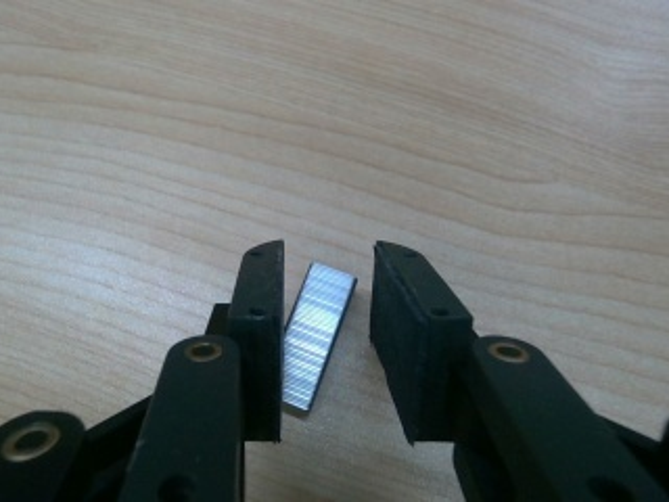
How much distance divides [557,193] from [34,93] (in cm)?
17.2

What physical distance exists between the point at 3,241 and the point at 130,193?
39 millimetres

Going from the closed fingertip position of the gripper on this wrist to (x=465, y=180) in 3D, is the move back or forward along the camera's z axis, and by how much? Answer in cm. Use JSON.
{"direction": "forward", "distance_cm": 2.8}

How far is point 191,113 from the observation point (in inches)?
5.70

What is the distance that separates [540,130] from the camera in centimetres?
14.9

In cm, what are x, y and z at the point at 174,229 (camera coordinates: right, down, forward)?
(-4.7, -0.6, 12.9)

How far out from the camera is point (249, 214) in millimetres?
132

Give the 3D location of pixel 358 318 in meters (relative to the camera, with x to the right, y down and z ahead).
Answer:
(0.006, 0.018, 0.122)

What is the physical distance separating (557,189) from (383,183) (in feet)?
0.168

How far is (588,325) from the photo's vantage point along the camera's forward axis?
0.125 metres

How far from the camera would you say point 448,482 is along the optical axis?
108mm

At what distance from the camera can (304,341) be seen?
0.109 m

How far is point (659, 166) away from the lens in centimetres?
14.6

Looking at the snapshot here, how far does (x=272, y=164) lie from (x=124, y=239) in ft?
0.162

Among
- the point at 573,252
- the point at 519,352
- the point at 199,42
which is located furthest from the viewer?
the point at 199,42

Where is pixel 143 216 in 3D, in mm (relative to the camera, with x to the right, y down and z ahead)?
(-57, -10, 130)

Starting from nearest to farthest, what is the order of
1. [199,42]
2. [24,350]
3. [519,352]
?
[519,352]
[24,350]
[199,42]

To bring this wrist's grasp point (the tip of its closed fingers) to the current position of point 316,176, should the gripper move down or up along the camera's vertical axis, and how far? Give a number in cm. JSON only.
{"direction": "up", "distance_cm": 2.9}

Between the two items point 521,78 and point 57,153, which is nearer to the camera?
point 57,153

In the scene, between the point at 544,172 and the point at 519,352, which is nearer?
the point at 519,352

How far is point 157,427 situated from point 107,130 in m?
0.120

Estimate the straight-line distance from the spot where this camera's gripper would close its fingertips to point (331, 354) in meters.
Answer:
0.021

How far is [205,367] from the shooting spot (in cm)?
6.3

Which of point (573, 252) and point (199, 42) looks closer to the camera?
point (573, 252)

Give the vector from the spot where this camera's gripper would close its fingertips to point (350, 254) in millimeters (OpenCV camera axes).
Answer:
(6, -6, 16)

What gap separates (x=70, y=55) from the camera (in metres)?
0.152
